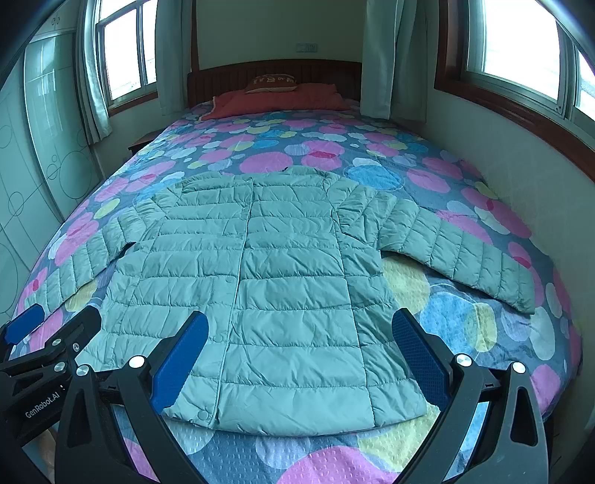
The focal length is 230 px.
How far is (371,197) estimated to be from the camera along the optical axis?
459 mm

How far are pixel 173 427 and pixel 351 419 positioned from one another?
0.192 meters

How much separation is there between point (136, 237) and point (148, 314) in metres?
0.186

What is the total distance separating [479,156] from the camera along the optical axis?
23.18 inches

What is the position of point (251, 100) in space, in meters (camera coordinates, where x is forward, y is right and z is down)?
(1.234, -0.321, -0.973)

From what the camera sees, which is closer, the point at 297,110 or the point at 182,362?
the point at 182,362

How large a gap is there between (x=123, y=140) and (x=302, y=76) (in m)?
1.828

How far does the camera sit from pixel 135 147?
139.7 centimetres

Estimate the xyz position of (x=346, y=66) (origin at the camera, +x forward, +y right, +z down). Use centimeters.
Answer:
(139.2, 36.8, -149.3)

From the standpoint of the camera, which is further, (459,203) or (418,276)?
(459,203)

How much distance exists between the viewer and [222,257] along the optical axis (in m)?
0.337

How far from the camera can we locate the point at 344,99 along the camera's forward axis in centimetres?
139.0

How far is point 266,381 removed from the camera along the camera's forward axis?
0.680ft

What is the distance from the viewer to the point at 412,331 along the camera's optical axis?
0.280 ft

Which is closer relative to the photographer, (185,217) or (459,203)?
(185,217)

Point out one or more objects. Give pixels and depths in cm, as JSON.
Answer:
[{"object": "brown pillow", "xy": [273, 83], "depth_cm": 121.1}, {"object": "dark wooden headboard", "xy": [231, 76], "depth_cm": 137.5}, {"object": "red blanket", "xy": [283, 101], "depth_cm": 123.7}]

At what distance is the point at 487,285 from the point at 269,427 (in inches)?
15.05

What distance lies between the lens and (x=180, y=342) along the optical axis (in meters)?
0.078
